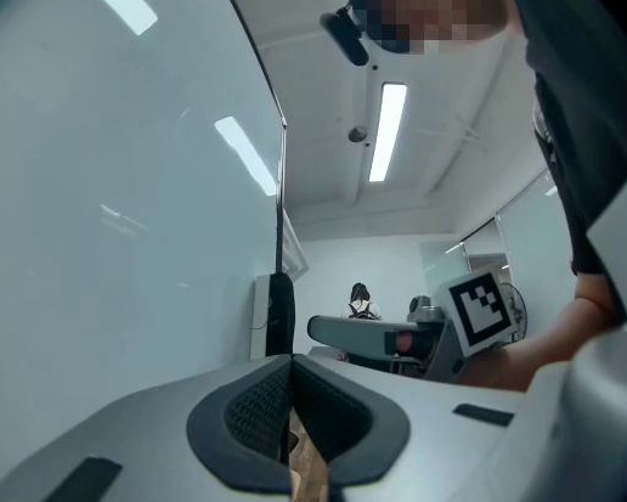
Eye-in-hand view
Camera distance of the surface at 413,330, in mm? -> 138 mm
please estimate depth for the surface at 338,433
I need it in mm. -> 60 mm
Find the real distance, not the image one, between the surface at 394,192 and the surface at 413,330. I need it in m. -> 4.047 m
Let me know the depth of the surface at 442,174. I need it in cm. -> 303.0 cm
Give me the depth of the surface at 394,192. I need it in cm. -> 363.8 cm
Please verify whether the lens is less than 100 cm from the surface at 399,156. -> no
